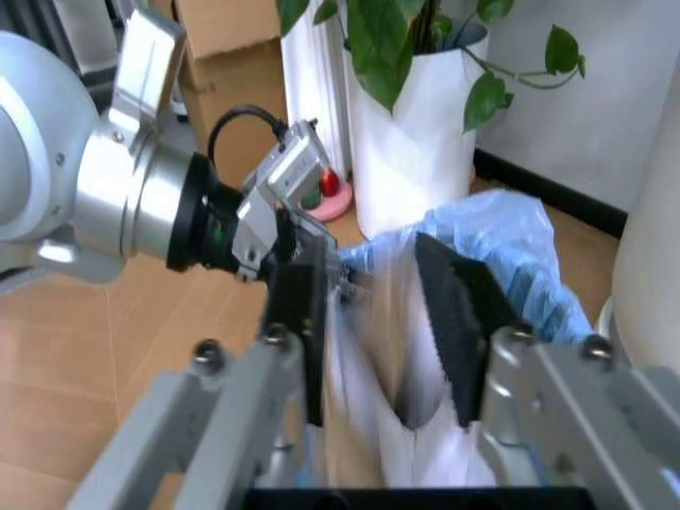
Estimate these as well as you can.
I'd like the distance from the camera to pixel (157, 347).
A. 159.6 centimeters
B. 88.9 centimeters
B
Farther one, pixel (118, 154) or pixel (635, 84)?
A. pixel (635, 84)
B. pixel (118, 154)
A
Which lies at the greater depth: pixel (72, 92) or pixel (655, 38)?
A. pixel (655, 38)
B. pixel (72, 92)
A
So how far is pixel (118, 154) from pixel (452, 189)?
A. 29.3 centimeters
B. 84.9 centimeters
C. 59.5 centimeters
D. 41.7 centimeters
B
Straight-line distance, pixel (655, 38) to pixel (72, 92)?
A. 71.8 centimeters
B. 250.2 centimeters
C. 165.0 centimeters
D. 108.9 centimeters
D
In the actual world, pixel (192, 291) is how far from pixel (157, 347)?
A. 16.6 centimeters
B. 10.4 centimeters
A
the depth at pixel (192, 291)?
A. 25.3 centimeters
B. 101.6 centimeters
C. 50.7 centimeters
B
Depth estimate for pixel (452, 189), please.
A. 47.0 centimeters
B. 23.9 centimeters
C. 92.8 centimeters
C
